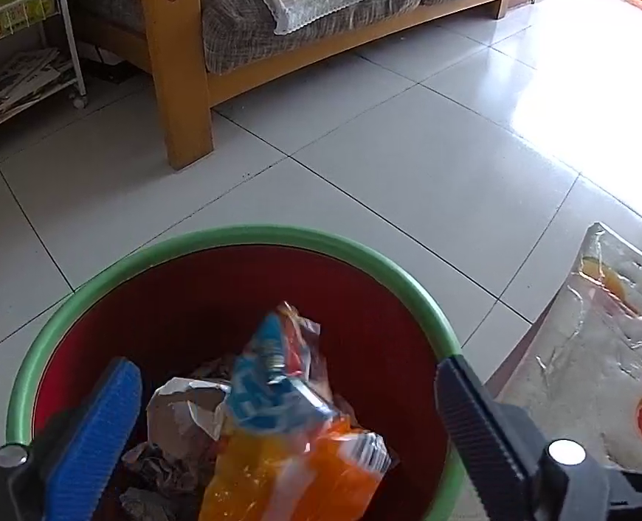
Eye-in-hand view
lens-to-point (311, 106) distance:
123.3 cm.
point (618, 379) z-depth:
26.6 cm.
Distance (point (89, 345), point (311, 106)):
109.9 cm.
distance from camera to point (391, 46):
155.5 cm.
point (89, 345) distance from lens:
25.7 cm.
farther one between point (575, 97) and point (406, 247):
Point (575, 97).
